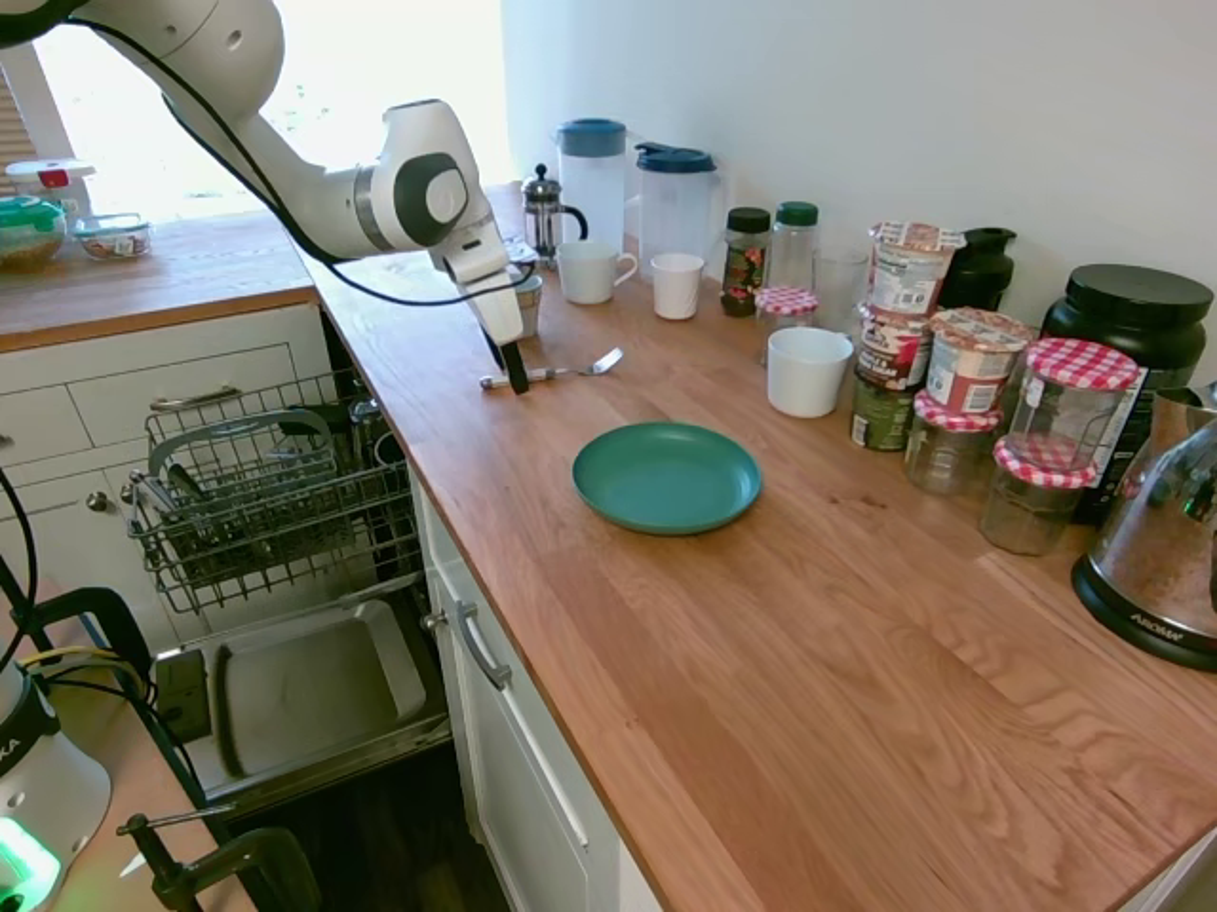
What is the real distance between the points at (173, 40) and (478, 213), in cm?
35.2
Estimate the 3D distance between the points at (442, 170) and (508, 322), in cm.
17.2
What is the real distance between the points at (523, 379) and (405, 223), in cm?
26.2
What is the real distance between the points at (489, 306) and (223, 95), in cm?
32.3
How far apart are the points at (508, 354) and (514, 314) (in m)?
0.076
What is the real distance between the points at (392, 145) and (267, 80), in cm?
17.6
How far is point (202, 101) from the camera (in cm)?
55.6
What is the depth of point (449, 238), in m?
0.817
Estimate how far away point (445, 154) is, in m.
0.752
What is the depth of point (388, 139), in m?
0.734
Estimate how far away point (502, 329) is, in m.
0.828
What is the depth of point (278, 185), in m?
0.706
